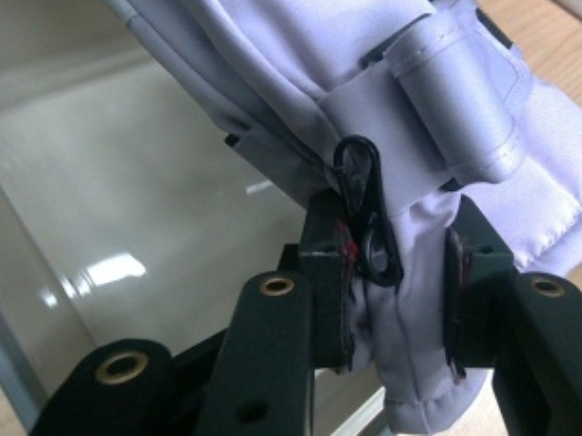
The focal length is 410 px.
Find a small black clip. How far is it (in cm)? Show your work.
Pixel: (359, 169)
Endpoints: (351, 136), (382, 285)
Size in pixels = sqrt((382 - 351)**2 + (285 - 136)**2) = 152 px
Physical size ~ 3.2 cm
Distance from the camera = focal length * physical size / size in pixels = 410 * 3.2 / 152 = 8.6 cm
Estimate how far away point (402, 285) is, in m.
0.089
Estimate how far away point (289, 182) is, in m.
0.101
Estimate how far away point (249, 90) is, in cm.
9.2
